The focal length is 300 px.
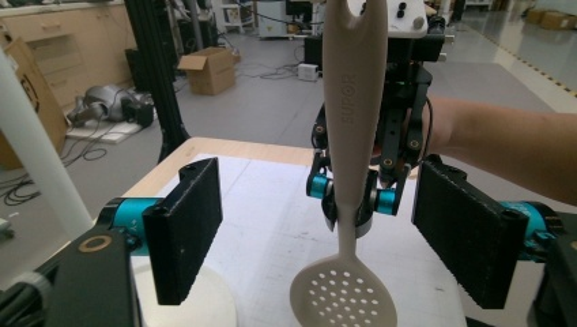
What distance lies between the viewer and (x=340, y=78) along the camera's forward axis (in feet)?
0.386

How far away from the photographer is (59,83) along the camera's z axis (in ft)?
7.875

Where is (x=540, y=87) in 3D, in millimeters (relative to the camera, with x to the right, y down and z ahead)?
(2414, -724, 2804)

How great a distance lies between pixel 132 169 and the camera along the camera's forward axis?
1.797 m

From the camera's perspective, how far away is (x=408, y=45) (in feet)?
0.596

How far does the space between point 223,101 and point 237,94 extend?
0.207 m

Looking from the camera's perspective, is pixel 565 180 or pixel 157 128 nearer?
pixel 565 180

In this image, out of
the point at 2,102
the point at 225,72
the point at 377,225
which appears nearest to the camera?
the point at 2,102

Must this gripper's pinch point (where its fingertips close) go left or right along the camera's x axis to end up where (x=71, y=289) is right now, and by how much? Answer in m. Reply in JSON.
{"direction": "left", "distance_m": 0.047}

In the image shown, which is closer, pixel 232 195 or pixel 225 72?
pixel 232 195

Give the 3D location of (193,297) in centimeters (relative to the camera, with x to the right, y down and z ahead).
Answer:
(-11.6, 16.4, 36.0)

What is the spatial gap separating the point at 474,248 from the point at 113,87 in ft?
8.837

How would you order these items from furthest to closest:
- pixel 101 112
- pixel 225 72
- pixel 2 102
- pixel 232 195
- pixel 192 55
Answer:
pixel 225 72, pixel 192 55, pixel 101 112, pixel 232 195, pixel 2 102

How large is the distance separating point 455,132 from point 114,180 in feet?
6.039

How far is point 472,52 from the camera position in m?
4.007

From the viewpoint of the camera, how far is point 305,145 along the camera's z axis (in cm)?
198.6

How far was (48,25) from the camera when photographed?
86.71 inches

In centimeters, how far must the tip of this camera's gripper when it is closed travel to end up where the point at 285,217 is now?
39.0

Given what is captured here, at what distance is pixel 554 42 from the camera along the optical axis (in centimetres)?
406.6

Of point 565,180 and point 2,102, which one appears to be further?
point 565,180

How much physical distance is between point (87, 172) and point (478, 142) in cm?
205.3

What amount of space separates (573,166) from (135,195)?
2.081ft

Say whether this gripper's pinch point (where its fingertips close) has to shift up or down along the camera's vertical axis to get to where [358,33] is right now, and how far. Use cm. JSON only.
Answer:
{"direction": "up", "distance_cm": 5.3}

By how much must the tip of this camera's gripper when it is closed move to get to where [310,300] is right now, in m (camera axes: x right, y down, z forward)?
(0.006, 0.090, 0.097)

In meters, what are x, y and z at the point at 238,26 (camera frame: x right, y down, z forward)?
(-0.783, -2.147, 4.619)

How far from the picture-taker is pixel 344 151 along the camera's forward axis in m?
0.144

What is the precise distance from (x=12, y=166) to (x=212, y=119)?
4.286 feet
